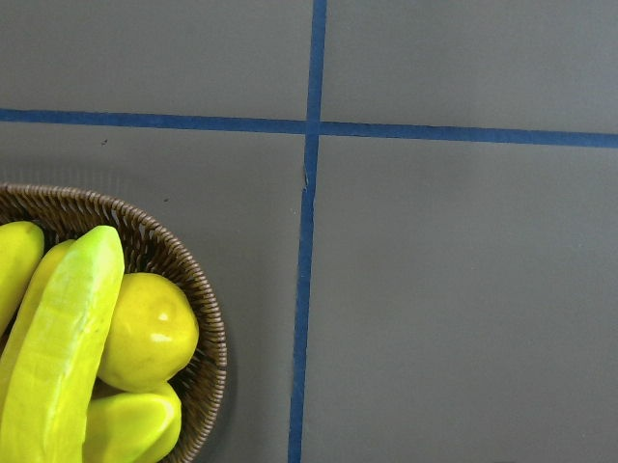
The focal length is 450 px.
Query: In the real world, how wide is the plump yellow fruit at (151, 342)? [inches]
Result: about 2.1in
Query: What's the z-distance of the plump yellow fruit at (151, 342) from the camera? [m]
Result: about 0.272m
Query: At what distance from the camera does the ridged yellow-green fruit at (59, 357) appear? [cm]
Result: about 23.4cm
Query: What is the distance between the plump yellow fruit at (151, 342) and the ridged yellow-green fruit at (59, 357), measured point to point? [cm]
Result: about 5.2cm
